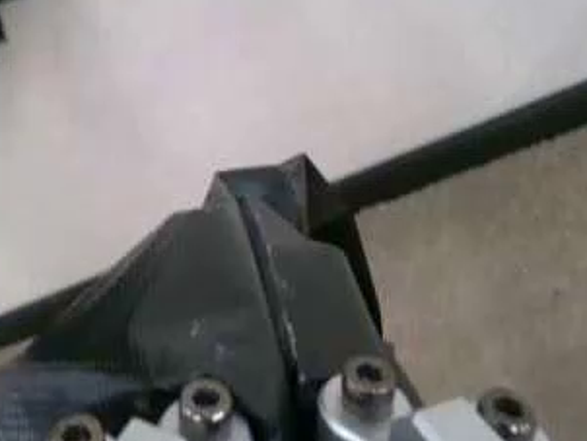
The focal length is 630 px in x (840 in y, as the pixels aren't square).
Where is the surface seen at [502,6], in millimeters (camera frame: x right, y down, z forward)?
(193, -153, 655)

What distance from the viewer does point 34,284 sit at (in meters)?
0.76

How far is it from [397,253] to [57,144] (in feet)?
1.29

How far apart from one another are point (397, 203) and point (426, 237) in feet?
0.16

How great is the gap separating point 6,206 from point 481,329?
1.712 ft

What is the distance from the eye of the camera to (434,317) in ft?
2.38

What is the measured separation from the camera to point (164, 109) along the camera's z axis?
632 millimetres

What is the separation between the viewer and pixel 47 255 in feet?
2.40

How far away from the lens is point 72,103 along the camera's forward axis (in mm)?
597

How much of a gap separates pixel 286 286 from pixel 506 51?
0.63m

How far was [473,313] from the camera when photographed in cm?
71.8

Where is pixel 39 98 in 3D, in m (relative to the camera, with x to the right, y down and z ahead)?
(-0.246, -0.090, 0.581)

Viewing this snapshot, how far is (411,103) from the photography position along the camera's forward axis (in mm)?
711

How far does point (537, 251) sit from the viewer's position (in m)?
0.73

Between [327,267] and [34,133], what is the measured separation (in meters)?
0.55

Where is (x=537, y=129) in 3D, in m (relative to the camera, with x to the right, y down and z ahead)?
(0.267, -0.077, 0.778)

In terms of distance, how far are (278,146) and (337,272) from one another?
1.915 ft

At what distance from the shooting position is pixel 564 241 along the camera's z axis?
733 mm
